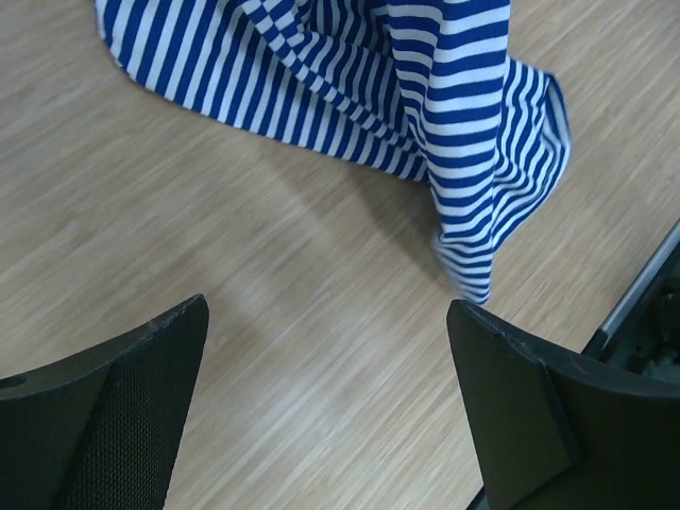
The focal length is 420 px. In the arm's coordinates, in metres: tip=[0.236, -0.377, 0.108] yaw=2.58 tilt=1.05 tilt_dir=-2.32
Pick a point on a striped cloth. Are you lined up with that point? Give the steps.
Striped cloth: at (355, 105)
Where the gripper would land, going straight down: (280, 312)
Error right in the picture ≈ 0.037 m
Error up in the picture ≈ 0.120 m
Picture right, in the arm's axes = (cos(yaw), sin(yaw)) = (cos(2.58), sin(2.58)) = (-0.846, 0.533)
Picture up, in the arm's axes = (-sin(yaw), cos(yaw)) = (-0.533, -0.846)
Move = error right × picture right + error up × picture up = 0.037 × (-0.846, 0.533) + 0.120 × (-0.533, -0.846) = (-0.095, -0.082) m
Goal = tip + move = (0.236, -0.377) + (-0.095, -0.082) = (0.141, -0.459) m
Length of the move = √((-0.095)² + (-0.082)²) = 0.125 m
Lined up (within 0.02 m)? 0.125 ≥ 0.02, so no
